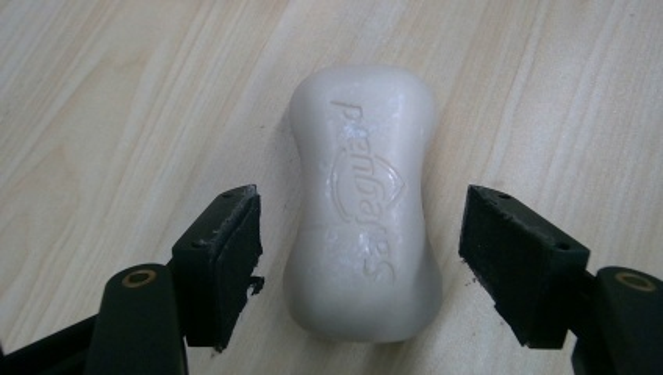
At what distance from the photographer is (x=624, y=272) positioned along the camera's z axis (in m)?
0.07

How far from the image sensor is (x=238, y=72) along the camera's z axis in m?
0.15

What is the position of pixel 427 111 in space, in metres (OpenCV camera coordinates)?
(0.032, -0.026, 0.114)

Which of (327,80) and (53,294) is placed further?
(53,294)

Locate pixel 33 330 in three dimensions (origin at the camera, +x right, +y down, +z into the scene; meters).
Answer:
(-0.119, 0.057, 0.135)

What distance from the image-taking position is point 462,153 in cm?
13.4

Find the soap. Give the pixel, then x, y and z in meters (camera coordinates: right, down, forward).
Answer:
(363, 157), at (0.010, -0.010, 0.106)

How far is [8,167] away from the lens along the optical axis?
148mm

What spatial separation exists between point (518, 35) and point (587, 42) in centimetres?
2.7

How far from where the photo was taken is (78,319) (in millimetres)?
134

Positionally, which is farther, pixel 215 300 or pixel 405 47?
pixel 405 47

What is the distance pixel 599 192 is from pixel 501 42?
0.07 m

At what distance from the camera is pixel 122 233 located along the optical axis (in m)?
0.14

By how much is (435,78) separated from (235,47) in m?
0.09

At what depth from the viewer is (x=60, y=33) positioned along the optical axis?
0.16 metres

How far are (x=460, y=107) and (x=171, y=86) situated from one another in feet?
0.41

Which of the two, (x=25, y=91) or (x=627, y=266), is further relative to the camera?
(x=25, y=91)

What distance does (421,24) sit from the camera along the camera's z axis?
14.5 cm
